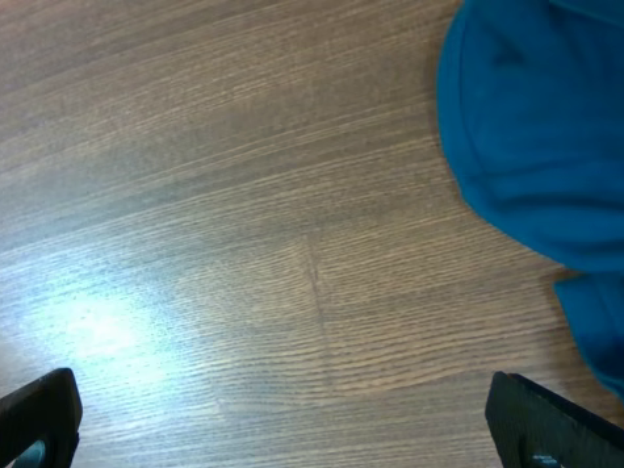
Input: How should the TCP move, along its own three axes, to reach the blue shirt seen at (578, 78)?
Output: Right: 15.4 cm, then up: 5.4 cm, then forward: 17.4 cm
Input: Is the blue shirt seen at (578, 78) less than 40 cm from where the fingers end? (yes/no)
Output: Yes
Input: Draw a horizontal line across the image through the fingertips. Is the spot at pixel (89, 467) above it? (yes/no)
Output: No
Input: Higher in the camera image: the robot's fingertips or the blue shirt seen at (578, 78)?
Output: The blue shirt seen at (578, 78)
